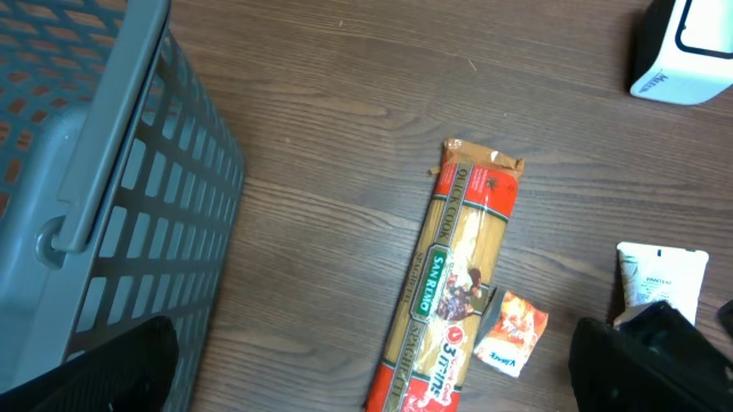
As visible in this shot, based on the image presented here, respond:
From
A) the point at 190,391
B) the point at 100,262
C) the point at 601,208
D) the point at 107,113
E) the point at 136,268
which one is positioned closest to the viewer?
the point at 107,113

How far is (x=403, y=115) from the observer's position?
441 millimetres

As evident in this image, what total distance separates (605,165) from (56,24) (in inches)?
21.40

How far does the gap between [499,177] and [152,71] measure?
1.077 feet

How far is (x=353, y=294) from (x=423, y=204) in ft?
0.418

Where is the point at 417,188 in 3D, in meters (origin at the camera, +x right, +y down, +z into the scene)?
(0.056, -0.022, 0.426)

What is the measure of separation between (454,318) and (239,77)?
368mm

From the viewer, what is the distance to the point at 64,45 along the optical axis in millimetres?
299

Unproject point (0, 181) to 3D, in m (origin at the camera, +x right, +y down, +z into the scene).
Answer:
(-0.360, -0.025, 0.361)

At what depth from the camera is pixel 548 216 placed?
0.422m

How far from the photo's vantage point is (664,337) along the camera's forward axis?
0.950 ft

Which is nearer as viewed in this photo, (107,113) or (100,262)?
(107,113)

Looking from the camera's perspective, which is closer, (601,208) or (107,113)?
(107,113)

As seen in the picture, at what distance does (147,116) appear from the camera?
0.215 metres

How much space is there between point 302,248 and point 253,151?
0.128m

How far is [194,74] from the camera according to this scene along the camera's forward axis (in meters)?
0.256

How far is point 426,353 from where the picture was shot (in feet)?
1.192

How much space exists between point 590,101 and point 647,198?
0.132 m

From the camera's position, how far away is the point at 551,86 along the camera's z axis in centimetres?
44.9

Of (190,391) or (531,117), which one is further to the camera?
(531,117)

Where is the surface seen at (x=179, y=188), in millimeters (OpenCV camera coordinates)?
(-131, -13, 256)

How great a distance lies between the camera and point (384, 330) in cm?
40.0

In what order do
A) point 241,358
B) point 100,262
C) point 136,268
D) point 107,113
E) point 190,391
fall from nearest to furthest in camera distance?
point 107,113
point 100,262
point 136,268
point 190,391
point 241,358
